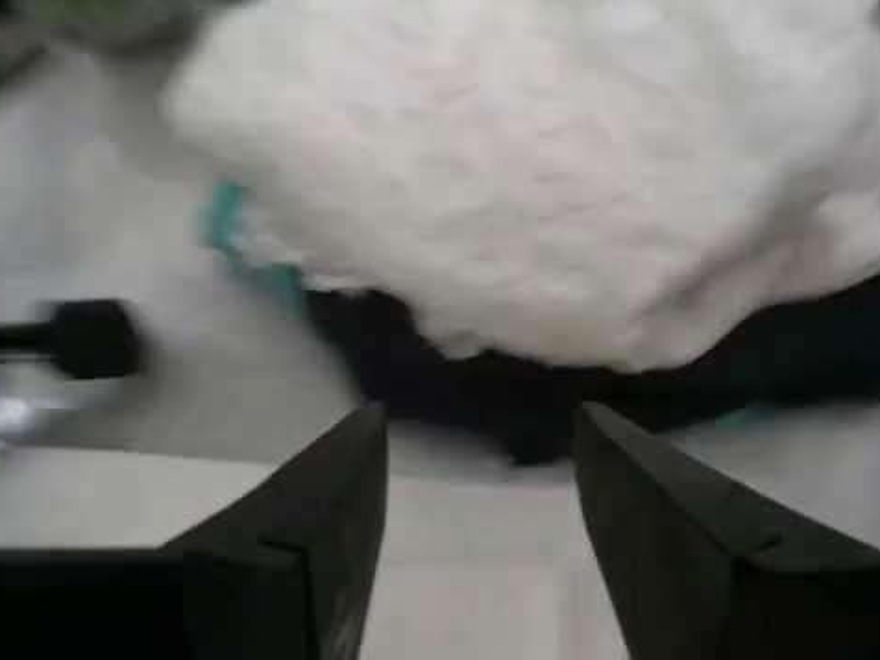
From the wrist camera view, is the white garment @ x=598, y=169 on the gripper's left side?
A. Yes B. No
B

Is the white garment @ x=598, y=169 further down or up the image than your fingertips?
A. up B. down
A

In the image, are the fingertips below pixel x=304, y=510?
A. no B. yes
A

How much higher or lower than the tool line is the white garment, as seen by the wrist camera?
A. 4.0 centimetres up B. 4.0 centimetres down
A

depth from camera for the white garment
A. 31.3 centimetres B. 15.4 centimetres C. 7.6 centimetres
B

